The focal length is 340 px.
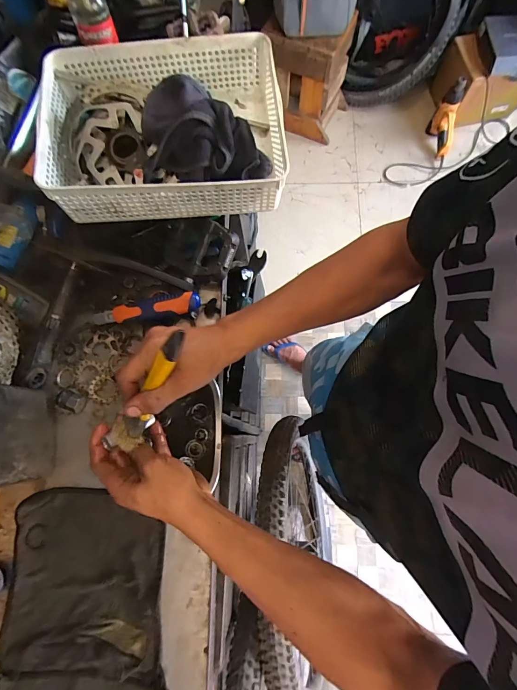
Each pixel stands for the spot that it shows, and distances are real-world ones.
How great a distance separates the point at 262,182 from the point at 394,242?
0.624 ft

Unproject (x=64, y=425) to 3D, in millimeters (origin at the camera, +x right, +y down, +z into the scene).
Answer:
(-304, 127, 540)

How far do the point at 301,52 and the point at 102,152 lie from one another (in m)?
1.24

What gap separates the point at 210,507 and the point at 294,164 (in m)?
1.59

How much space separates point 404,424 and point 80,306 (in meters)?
0.54

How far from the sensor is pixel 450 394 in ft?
0.78

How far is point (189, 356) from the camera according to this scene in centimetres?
36.7

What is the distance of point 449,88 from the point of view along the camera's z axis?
1.52 meters

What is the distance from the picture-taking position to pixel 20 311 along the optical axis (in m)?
0.55

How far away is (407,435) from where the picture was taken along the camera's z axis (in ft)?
0.93

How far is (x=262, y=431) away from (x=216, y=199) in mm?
1017

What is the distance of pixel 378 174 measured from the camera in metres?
1.59

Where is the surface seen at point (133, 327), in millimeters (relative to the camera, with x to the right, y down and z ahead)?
(-210, -29, 578)

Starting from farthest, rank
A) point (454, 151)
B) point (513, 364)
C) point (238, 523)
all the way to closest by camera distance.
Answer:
point (454, 151) → point (238, 523) → point (513, 364)

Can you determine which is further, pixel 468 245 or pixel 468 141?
pixel 468 141

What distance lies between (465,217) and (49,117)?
54.4cm

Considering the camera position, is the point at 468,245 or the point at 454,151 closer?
the point at 468,245

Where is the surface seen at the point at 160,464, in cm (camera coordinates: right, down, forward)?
(-10.6, 12.9, 37.3)

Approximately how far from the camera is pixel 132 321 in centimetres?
56.9

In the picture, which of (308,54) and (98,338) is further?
(308,54)

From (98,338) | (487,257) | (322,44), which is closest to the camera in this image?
(487,257)

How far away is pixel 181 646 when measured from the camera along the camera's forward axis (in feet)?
1.51

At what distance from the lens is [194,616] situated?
1.541ft
